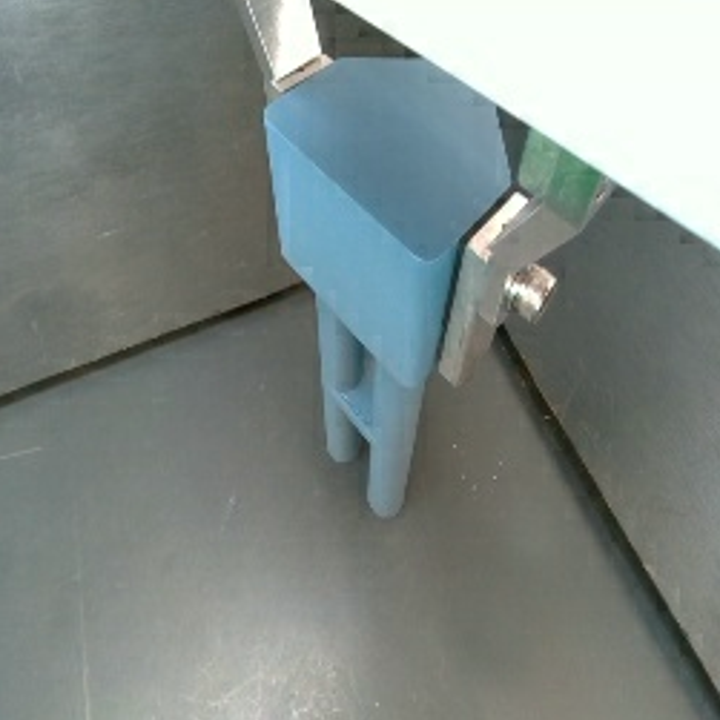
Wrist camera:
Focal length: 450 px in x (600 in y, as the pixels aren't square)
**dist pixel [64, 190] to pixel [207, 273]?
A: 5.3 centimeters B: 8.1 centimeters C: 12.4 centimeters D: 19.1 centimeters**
B

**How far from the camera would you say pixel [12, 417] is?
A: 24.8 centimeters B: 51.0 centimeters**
A

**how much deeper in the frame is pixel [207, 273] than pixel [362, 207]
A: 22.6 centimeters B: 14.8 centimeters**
B

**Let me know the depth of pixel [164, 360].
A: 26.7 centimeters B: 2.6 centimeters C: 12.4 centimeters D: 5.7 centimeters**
A

